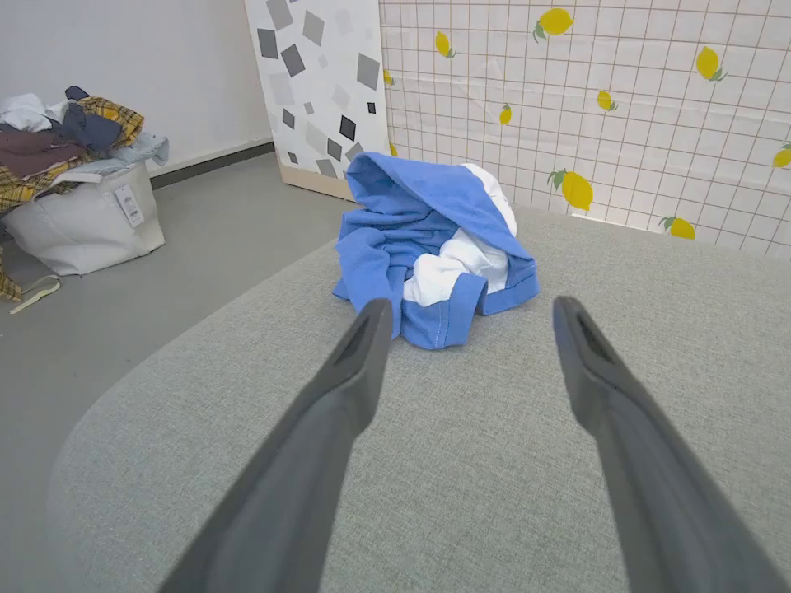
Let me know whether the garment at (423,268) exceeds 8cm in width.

Yes.

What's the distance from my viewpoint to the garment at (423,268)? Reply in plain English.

It's about 30.4cm away.

